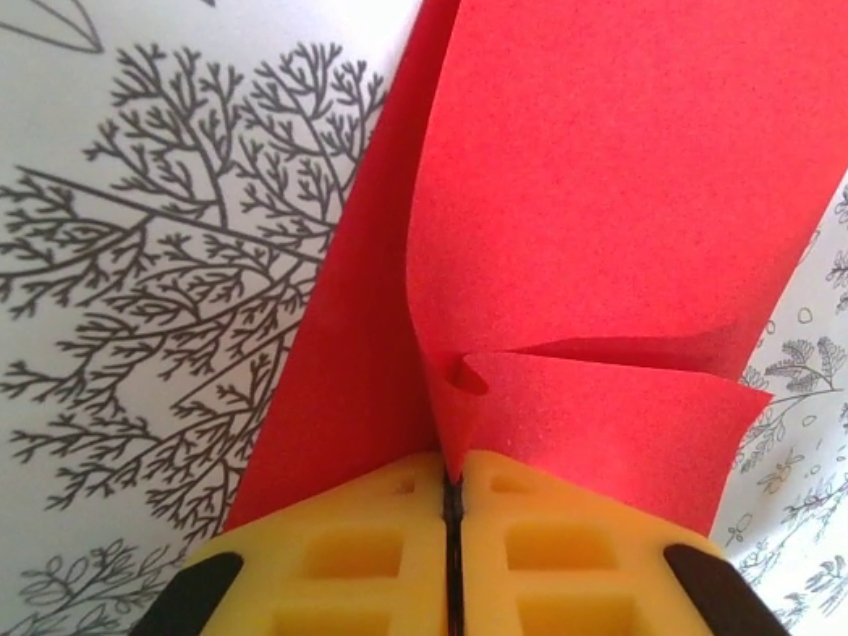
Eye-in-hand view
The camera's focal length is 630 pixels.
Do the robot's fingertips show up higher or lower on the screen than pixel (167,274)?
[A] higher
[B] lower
[B]
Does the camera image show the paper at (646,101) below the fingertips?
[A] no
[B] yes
[A]
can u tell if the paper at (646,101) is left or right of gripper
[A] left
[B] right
[B]
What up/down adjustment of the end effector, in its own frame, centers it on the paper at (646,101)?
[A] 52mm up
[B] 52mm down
[A]
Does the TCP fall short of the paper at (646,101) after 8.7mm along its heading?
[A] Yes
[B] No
[A]
